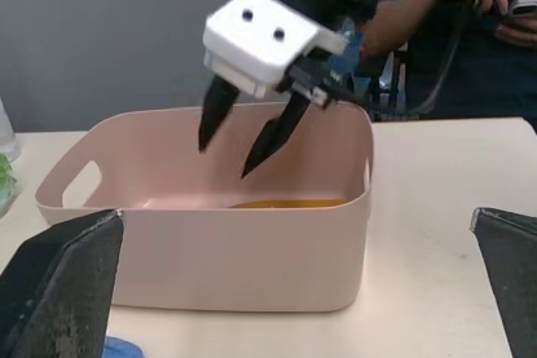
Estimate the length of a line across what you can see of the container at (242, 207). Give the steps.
True span ≈ 19.3 cm
Edges: (39, 207), (369, 207)
Apparent span = 369 - 39 = 330 px
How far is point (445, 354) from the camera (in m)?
0.299
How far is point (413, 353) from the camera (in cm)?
30.4
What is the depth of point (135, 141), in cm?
44.6
